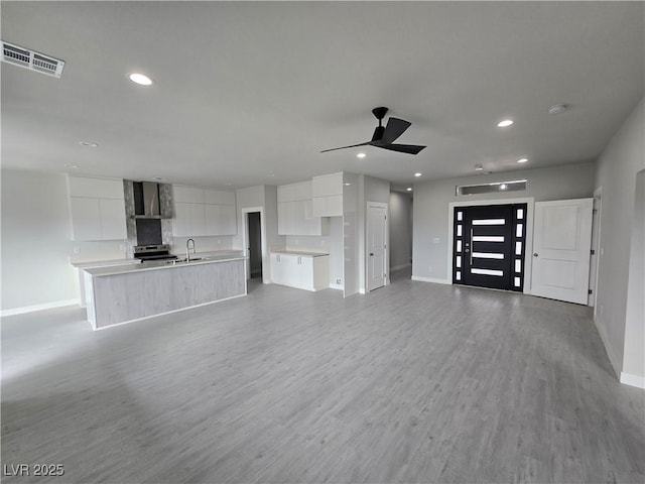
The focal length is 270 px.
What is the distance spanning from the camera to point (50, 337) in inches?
154

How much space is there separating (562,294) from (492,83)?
16.8ft

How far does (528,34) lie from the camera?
156 cm

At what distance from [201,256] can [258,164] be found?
3463 mm

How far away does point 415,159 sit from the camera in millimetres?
4594

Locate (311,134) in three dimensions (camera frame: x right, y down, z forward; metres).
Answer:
(-0.13, -1.29, 3.24)

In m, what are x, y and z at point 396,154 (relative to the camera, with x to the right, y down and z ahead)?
(1.15, -1.36, 4.20)

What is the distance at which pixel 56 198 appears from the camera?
18.0 ft

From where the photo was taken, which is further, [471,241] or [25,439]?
[471,241]

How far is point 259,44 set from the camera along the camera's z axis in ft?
5.34

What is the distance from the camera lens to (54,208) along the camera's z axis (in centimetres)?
547

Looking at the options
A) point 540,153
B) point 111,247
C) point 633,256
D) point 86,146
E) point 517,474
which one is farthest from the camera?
point 111,247

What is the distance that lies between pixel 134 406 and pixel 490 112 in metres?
4.27

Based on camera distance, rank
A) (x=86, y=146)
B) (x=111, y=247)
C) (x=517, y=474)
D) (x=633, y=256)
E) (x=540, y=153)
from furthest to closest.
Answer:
1. (x=111, y=247)
2. (x=540, y=153)
3. (x=86, y=146)
4. (x=633, y=256)
5. (x=517, y=474)

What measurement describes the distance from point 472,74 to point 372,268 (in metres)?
4.78

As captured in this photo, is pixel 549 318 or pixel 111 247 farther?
pixel 111 247

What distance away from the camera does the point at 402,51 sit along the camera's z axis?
5.61 feet

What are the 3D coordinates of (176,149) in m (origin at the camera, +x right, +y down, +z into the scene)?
(-2.08, -1.32, 3.86)

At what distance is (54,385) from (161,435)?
160 centimetres

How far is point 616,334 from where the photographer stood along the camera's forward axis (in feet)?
9.64

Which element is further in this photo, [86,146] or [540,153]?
[540,153]

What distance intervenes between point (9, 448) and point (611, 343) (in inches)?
225

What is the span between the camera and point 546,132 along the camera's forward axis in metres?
3.27
